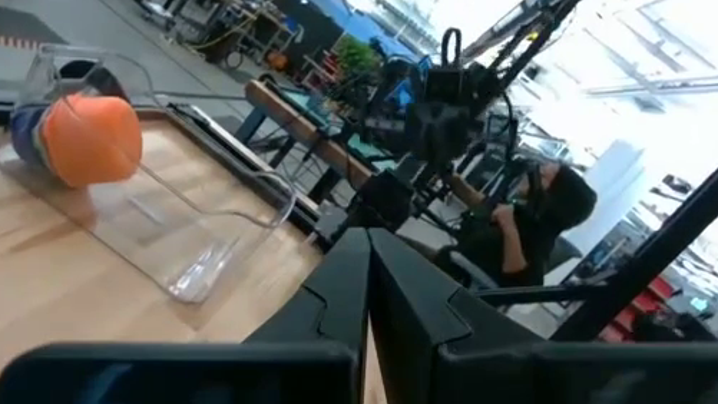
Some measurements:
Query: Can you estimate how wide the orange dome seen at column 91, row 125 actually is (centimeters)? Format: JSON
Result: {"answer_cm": 8.4}
